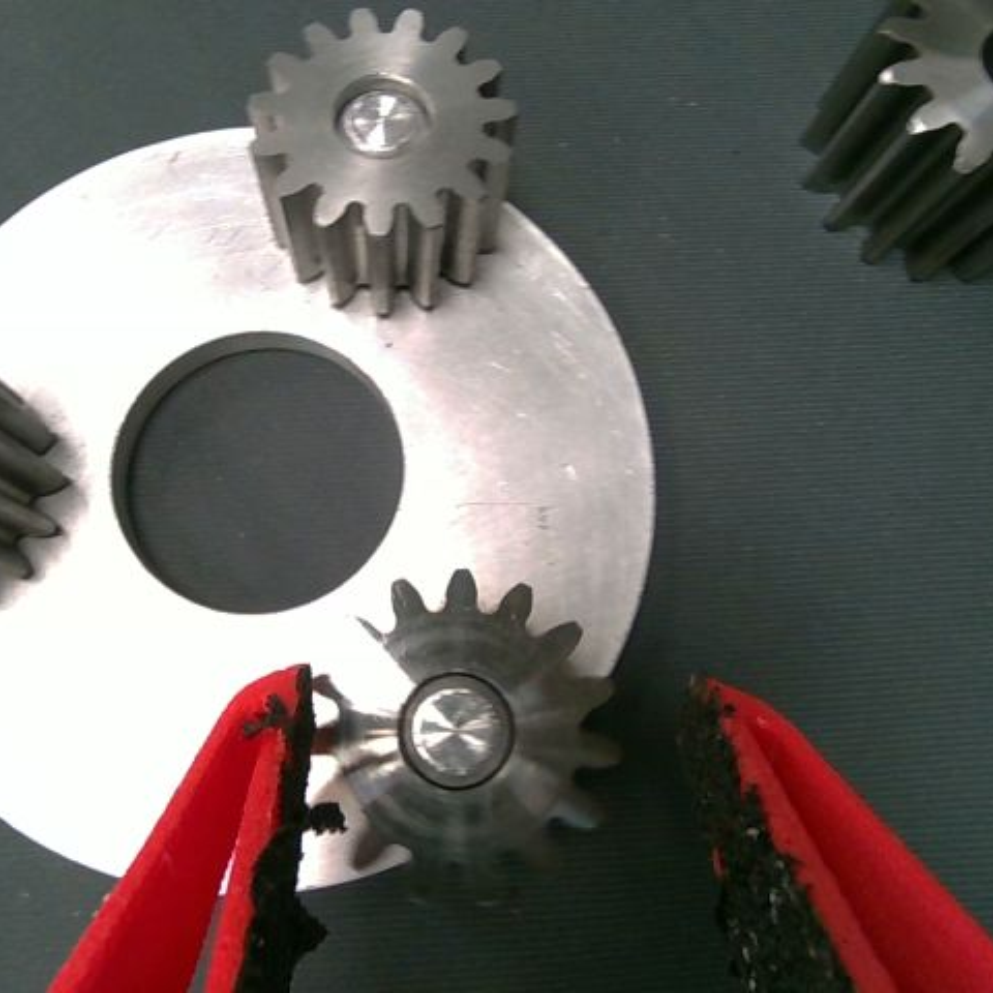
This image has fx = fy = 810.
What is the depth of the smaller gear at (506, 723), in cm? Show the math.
Actual span ≈ 3.3 cm
Opposite edges: (337, 760), (598, 704)
Span in pixels = √((598 − 337)² + (760 − 704)²) = 267 px
Depth = focal length × actual span ÷ span in pixels = 810 × 3.3 ÷ 267 = 10.0 cm
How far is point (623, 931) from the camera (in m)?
0.133
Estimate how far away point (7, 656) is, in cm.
13.2
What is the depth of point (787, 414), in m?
0.152
